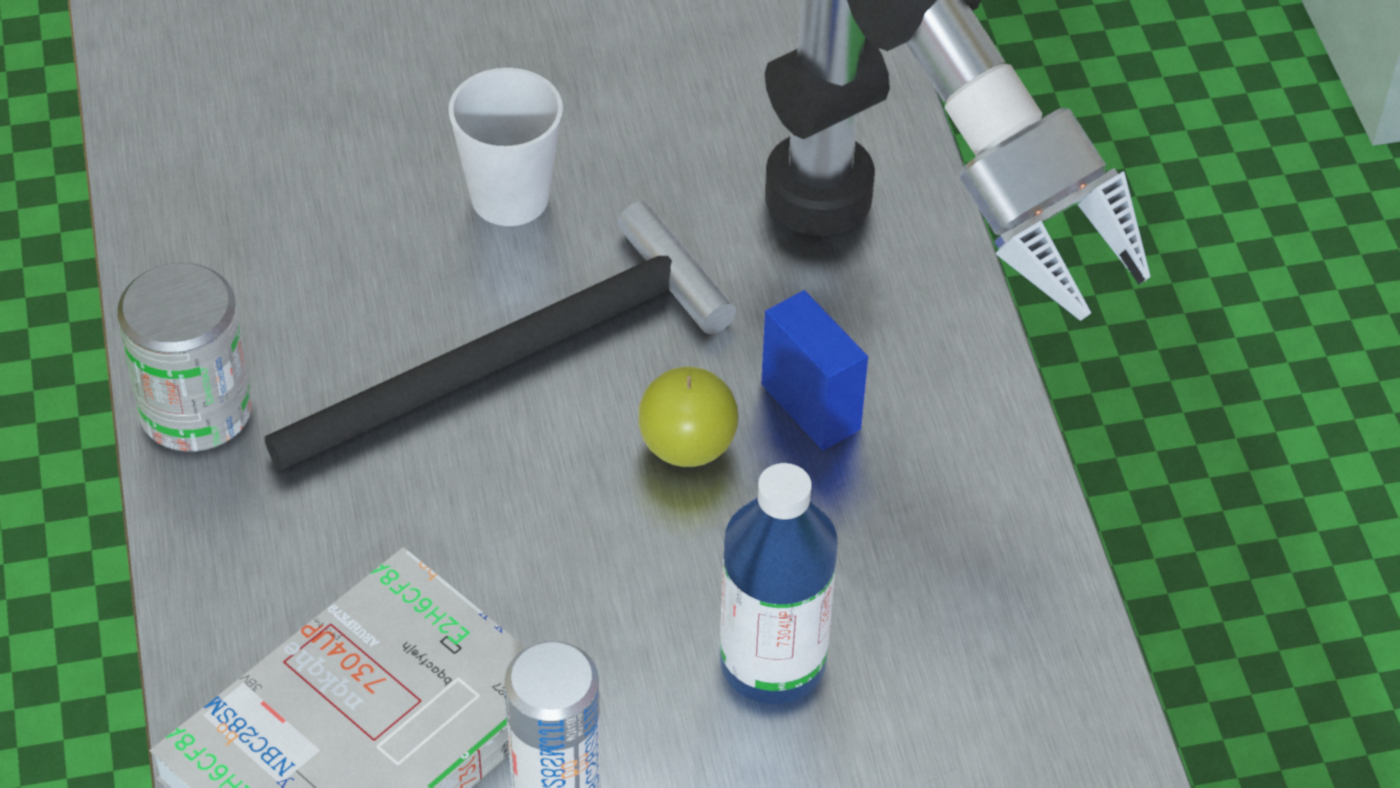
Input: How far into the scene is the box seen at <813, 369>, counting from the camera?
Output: 184 cm
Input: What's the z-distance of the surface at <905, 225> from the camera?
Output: 201 cm
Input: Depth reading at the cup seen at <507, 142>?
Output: 202 cm
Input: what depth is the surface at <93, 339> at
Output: 291 cm
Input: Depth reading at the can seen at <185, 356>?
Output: 180 cm
